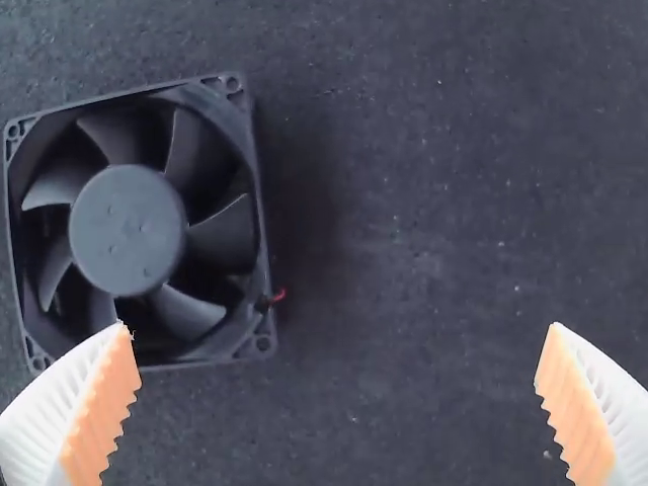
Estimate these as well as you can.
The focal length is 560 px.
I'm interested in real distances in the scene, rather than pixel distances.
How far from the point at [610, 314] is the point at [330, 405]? 12.9 centimetres
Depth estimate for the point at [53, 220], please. 17.4 centimetres
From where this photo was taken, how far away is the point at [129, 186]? 17.3 centimetres
